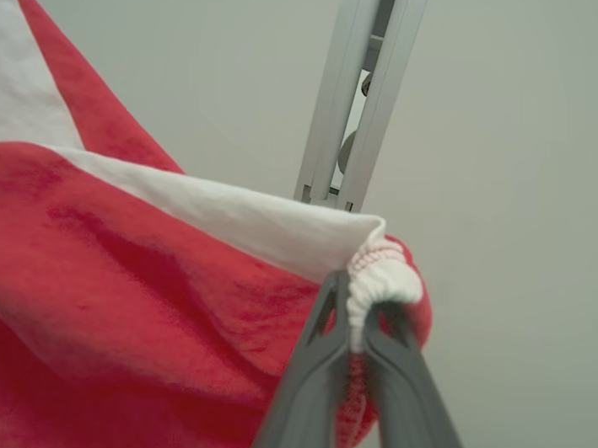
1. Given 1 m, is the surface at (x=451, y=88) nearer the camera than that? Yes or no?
yes
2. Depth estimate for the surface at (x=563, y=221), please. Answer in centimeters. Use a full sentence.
The range from the camera to the surface at (x=563, y=221) is 39.2 cm.
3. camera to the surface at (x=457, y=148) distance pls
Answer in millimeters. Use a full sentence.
The distance between the lens and the surface at (x=457, y=148) is 422 mm.
